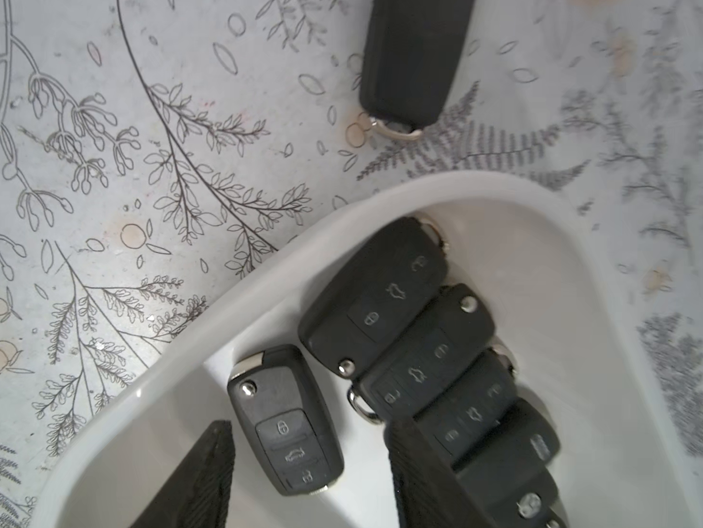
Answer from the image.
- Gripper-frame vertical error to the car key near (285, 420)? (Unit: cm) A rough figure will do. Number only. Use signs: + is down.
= +3
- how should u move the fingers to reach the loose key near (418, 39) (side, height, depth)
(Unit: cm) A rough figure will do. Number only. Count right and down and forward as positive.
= +4, -10, +7
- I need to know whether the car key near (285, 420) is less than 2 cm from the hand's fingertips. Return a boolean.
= false
